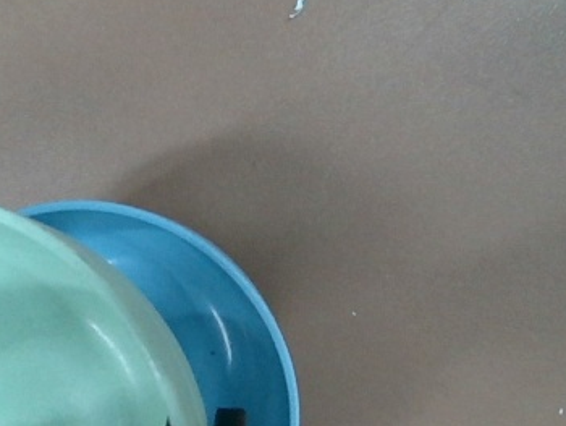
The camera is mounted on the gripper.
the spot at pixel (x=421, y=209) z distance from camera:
230 mm
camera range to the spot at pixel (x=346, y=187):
231 mm
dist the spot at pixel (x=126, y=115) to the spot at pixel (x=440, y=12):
119 mm
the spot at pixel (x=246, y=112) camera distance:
230 mm
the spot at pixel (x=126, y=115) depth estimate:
234 mm
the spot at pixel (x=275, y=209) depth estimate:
234 mm
